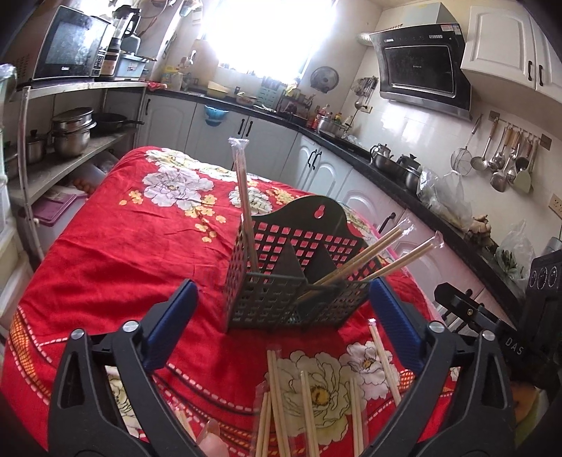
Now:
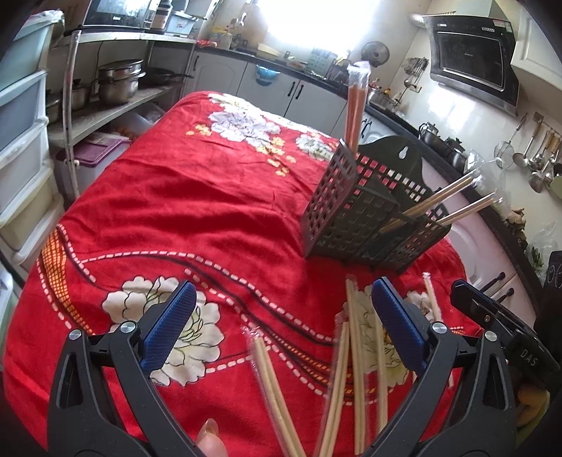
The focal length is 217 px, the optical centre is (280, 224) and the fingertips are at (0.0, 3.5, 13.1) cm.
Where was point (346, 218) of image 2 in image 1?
[251, 298]
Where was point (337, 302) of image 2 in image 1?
[258, 373]
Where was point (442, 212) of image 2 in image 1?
[374, 265]
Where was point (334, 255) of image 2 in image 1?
[254, 326]
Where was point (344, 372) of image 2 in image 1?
[266, 437]
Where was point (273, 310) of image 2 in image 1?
[192, 386]
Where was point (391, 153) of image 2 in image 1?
[305, 215]
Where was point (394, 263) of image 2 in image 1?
[328, 320]
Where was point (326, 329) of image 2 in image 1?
[245, 401]
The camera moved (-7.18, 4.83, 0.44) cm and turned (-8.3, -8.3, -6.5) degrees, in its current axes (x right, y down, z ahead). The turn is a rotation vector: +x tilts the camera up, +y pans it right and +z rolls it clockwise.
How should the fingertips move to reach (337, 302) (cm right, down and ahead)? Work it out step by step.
In image 1: (258, 373)
Lens distortion: too large to triangulate
Depth by eye: about 21.6 cm
Right of the camera: about 6.1 cm
Down from the camera: about 8.3 cm
From the fingertips = (right, down, depth) - fingertips = (6.1, 8.3, 21.6) - (0.0, 3.5, 13.1) = (6.1, 4.8, 8.5) cm
Would closing now pinch that exact spot? no
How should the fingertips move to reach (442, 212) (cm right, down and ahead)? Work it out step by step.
In image 1: (374, 265)
Lens distortion: too large to triangulate
Depth by eye: about 24.0 cm
Right of the camera: about 22.5 cm
Down from the camera: about -1.6 cm
From the fingertips = (right, down, depth) - fingertips = (22.5, -1.6, 24.0) - (0.0, 3.5, 13.1) = (22.5, -5.1, 10.9) cm
Would closing now pinch that exact spot? no
